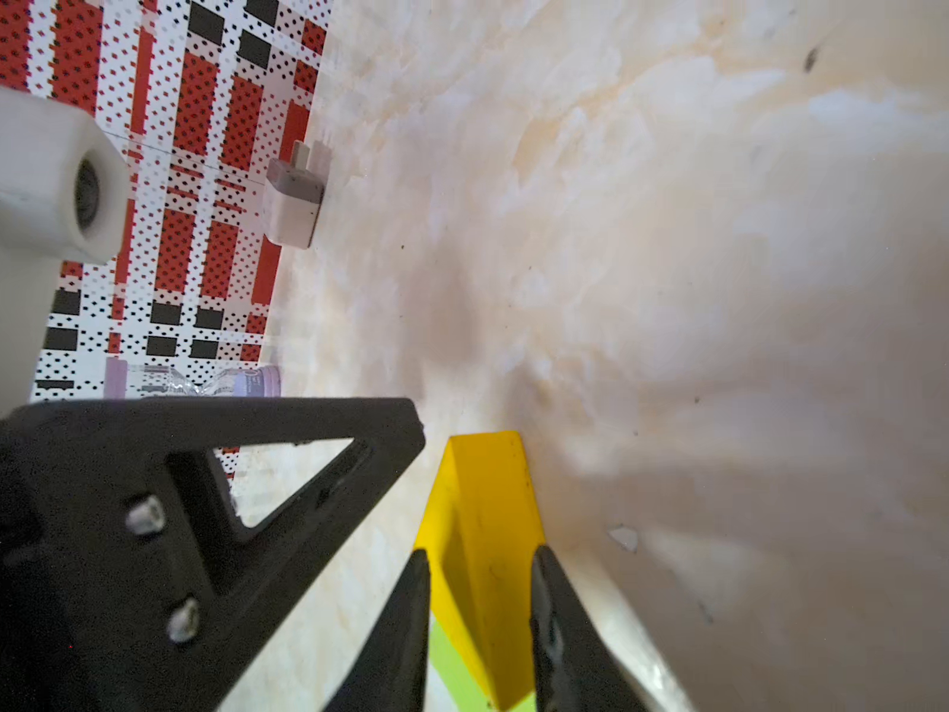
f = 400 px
(1) farther from the fingertips — the beige plug cube seen at (295, 197) or the lime green block seen at (452, 666)?
Solution: the beige plug cube
(2) Would a robot that picked up the yellow triangular block seen at (483, 493) and carried it to the beige plug cube seen at (295, 197) need to move it farther from the camera or closer to the camera?
Solution: farther
(3) right or left: where does the yellow triangular block seen at (483, 493) have to go to get to the beige plug cube seen at (295, 197)?
Solution: left
(4) Is the yellow triangular block seen at (483, 493) down or up from the beige plug cube seen at (295, 197), going by the image?
Solution: down
